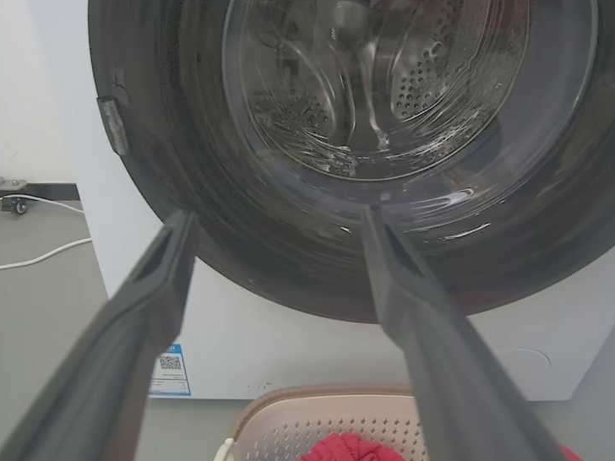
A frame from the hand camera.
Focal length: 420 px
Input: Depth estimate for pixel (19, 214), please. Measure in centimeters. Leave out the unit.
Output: 102.8
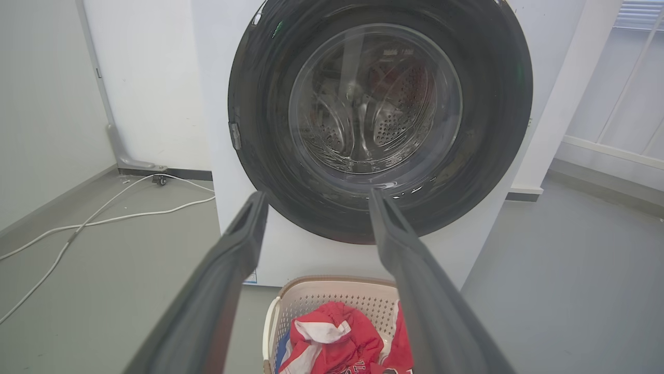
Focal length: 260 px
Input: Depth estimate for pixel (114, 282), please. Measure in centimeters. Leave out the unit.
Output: 66.9
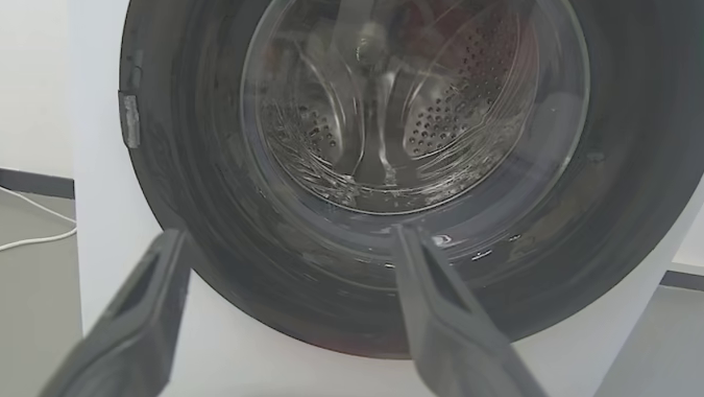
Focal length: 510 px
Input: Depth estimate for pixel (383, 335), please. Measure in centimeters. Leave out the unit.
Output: 51.0
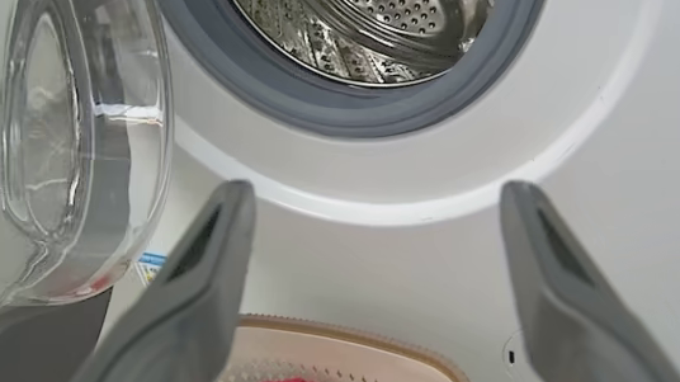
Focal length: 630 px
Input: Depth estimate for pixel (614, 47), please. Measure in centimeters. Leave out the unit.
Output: 41.1
